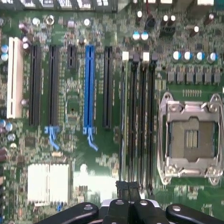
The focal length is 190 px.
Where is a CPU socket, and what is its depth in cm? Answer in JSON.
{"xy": [193, 136], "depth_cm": 21.3}
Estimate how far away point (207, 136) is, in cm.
21.3
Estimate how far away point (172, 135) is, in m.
0.212
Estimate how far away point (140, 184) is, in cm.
21.2
